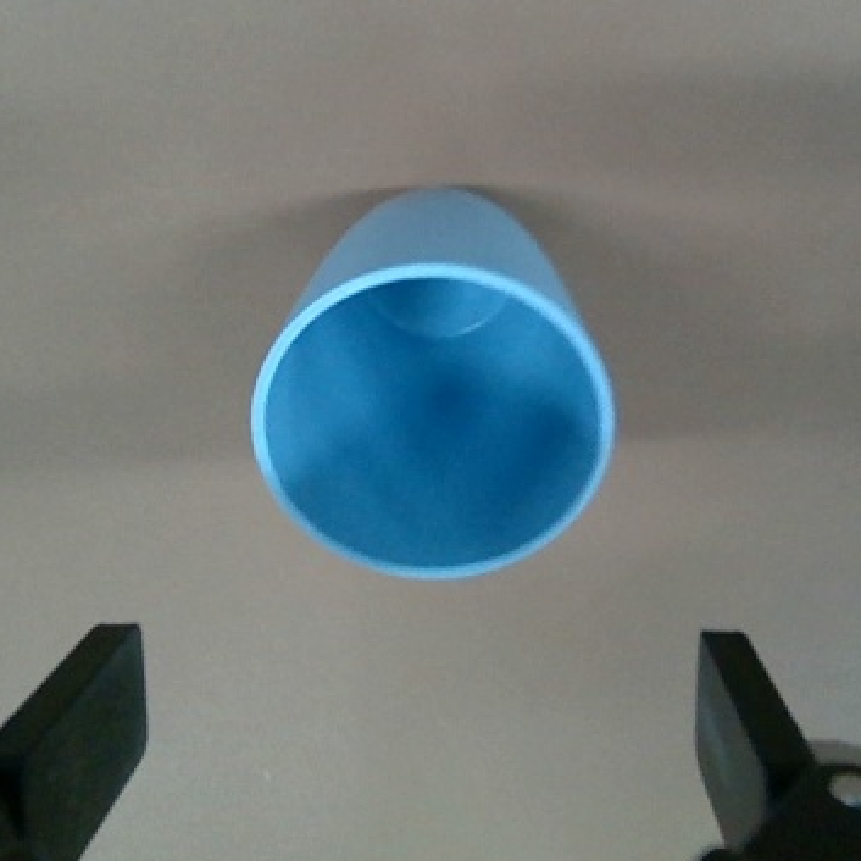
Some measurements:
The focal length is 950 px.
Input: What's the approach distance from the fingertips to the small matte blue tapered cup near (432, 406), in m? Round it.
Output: 0.11 metres forward.
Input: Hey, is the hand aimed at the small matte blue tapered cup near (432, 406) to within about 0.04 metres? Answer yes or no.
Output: yes
